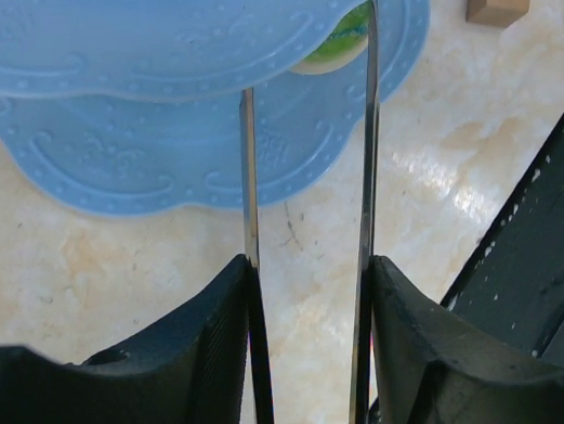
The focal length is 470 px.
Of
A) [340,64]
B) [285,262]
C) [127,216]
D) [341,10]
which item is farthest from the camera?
[285,262]

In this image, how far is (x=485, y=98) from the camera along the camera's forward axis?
263 mm

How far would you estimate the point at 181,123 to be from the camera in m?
0.25

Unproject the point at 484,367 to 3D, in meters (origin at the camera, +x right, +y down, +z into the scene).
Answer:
(0.029, 0.022, 0.065)

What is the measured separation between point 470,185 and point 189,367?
0.23 metres

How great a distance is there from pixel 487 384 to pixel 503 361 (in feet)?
0.08

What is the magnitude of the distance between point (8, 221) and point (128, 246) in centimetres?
6.1

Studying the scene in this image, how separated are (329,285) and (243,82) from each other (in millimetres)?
148

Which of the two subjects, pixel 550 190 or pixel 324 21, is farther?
pixel 550 190

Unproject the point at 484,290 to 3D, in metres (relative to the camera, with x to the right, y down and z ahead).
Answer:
(0.117, 0.045, 0.262)

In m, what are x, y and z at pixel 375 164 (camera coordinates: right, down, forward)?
(0.052, -0.027, 0.258)

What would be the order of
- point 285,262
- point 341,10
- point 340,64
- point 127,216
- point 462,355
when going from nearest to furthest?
point 462,355
point 341,10
point 340,64
point 127,216
point 285,262

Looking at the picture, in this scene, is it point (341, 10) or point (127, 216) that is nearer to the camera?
point (341, 10)

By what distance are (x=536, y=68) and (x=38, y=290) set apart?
30.3 cm

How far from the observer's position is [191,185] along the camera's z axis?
0.24 metres

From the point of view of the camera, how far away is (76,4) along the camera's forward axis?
0.14 meters

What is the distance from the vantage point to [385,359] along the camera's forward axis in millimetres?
110

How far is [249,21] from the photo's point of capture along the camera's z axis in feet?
0.47

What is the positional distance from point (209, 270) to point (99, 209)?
64 millimetres

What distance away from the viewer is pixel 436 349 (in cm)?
7.6

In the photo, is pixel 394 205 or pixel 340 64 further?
pixel 394 205

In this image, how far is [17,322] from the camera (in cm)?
24.8

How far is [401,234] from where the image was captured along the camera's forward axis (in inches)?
10.27
